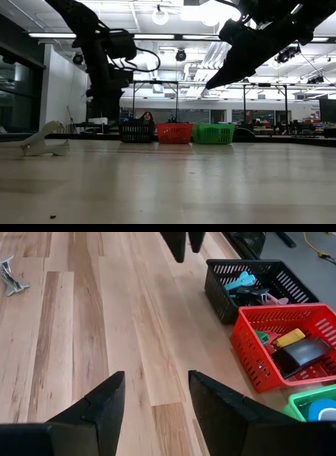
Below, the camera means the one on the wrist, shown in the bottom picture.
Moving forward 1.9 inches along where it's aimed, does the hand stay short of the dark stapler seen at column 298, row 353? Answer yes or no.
yes
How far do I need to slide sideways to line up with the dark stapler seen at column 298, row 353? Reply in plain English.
Just about 6.7 inches right.
